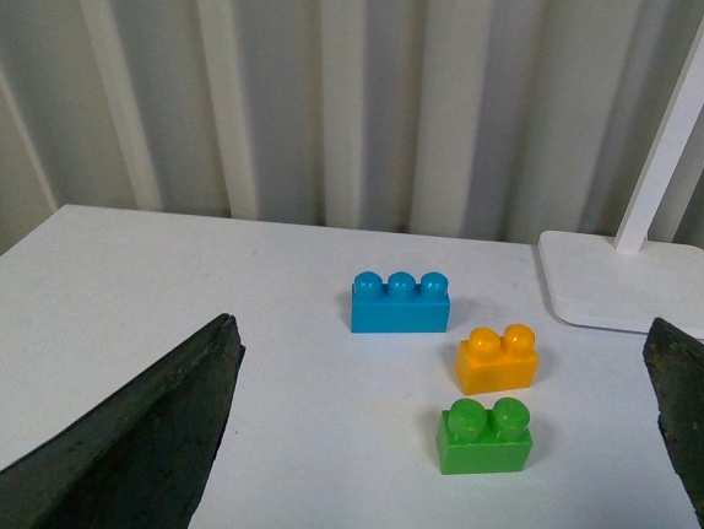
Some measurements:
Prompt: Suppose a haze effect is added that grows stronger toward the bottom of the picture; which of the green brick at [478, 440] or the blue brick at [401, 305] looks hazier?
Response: the green brick

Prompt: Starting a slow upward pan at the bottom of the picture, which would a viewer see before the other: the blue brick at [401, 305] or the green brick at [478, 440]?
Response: the green brick

